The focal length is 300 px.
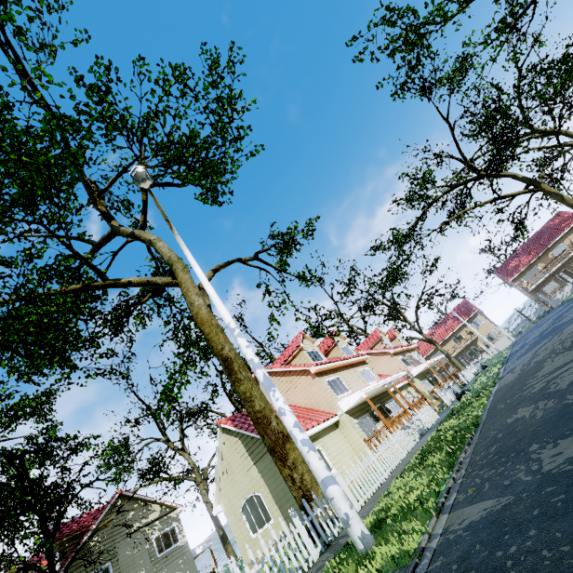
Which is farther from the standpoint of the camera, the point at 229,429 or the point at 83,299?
the point at 229,429

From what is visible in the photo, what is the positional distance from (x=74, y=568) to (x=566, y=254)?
66.1 m

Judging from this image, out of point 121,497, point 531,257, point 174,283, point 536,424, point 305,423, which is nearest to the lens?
point 536,424

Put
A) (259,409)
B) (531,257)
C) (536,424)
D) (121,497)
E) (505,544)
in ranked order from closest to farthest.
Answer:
(505,544) → (536,424) → (259,409) → (121,497) → (531,257)

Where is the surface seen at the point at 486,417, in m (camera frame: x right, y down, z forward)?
(5.56, 3.63, 8.34)

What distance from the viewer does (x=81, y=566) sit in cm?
1996

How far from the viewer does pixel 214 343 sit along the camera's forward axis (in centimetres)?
1280

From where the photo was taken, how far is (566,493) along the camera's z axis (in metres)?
2.62

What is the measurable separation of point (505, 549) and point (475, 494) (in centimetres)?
178

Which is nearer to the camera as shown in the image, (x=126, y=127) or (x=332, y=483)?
(x=332, y=483)

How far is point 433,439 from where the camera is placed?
11.0m

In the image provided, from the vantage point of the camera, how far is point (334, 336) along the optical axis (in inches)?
899

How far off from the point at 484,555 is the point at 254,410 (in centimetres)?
950

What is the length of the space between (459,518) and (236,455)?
14890mm

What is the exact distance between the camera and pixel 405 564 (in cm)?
370

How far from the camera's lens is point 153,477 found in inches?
771

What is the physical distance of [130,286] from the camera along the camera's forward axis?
50.9 ft

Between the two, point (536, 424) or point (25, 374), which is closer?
point (536, 424)

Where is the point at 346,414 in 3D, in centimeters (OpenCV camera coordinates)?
(361, 775, 1815)

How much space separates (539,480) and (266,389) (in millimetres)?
4341

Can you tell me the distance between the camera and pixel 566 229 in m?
45.0

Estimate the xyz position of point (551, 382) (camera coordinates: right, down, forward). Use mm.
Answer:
(5636, 2053, 6398)

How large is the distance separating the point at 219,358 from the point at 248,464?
7097 mm
